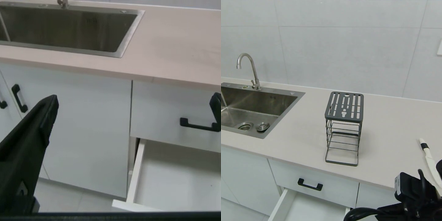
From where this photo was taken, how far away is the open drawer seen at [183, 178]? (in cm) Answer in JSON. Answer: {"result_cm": 70.3}
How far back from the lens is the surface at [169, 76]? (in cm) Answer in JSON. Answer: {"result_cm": 45.1}
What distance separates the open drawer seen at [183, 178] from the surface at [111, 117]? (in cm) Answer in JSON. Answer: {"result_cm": 35.9}
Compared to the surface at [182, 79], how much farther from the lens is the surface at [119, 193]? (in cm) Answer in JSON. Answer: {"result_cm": 43.6}
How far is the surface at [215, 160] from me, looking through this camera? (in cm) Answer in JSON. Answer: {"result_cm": 74.6}
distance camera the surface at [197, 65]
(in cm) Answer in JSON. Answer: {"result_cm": 48.9}
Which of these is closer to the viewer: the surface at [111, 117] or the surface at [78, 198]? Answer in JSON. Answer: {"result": "surface at [111, 117]"}
